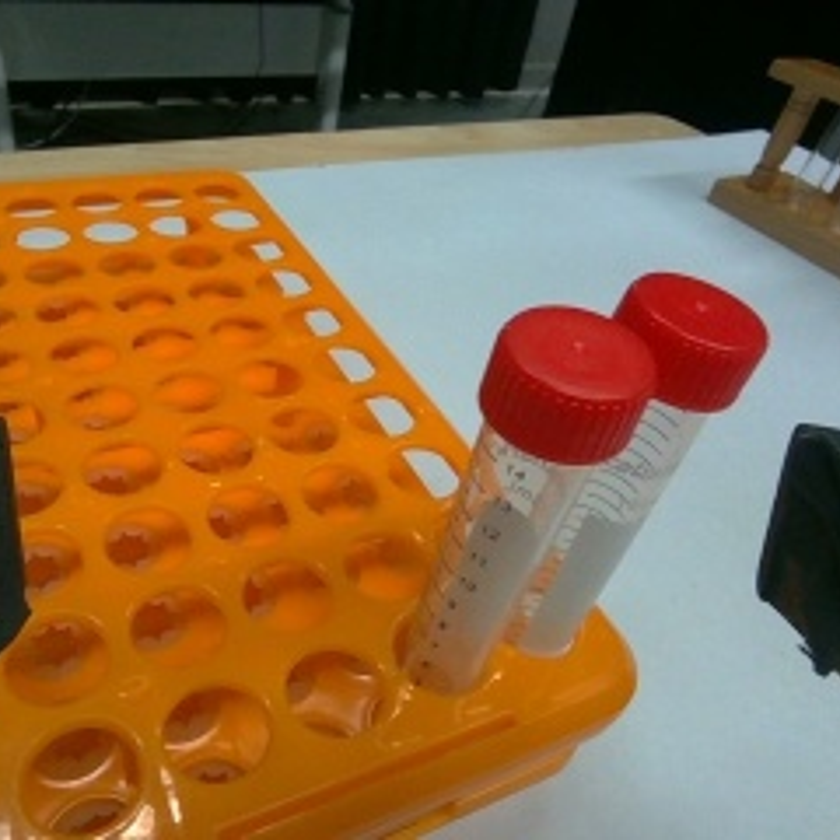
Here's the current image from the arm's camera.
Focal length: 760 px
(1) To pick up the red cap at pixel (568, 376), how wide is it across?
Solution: I'd estimate 2.0 cm.
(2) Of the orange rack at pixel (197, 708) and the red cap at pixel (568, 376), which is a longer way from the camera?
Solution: The orange rack is further.
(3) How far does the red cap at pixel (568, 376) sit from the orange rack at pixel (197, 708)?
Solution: It's about 8.8 cm.
